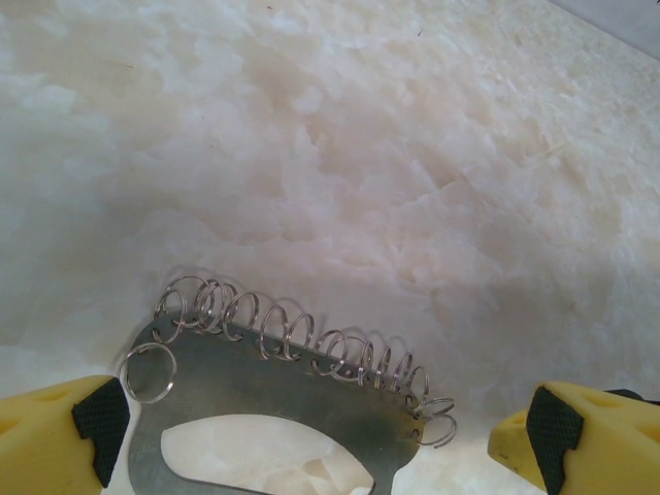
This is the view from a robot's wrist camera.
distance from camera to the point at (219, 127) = 21.6 cm
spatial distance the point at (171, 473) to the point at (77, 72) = 18.5 cm
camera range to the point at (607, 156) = 40.3 cm
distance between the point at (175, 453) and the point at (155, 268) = 7.8 cm
